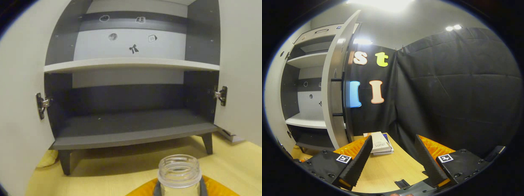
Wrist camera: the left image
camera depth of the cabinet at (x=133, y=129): 36 cm.
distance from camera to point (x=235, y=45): 25 cm.
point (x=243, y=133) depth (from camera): 23 cm.
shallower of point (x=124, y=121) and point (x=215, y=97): Point (x=215, y=97).
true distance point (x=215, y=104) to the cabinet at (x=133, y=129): 26 cm.
